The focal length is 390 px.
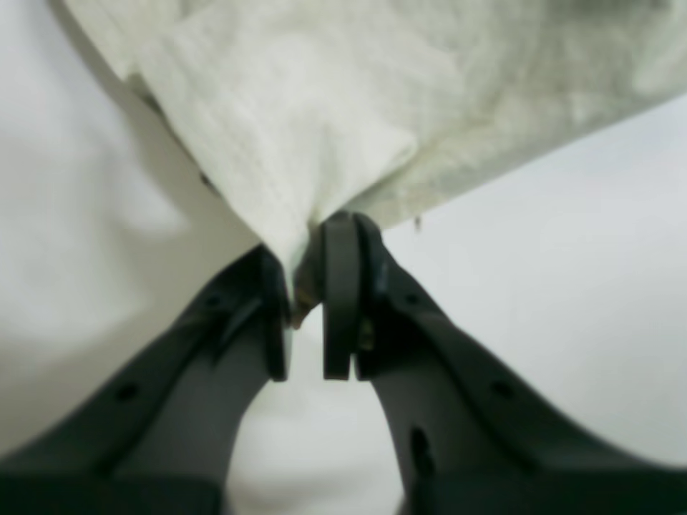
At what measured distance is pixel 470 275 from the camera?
14.1 centimetres

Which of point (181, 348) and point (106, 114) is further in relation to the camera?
point (106, 114)

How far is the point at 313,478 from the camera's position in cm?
15.5

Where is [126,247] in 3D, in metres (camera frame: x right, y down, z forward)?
(-0.091, -0.004, 0.157)

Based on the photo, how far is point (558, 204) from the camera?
0.133 m

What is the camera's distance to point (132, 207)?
0.505ft

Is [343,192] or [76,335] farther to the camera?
[76,335]

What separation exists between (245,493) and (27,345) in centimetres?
12.4

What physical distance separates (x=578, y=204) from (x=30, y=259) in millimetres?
223

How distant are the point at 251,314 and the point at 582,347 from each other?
0.116 m

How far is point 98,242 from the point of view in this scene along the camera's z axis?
15.9 cm

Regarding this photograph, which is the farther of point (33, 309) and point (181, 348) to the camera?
point (33, 309)

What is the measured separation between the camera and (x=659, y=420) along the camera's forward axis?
13.7 centimetres

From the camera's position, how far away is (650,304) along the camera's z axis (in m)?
0.132

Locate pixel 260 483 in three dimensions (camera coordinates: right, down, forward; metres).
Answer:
(-0.035, 0.094, 0.159)

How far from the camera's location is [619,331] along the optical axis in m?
0.135

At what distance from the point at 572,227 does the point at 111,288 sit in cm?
17.9
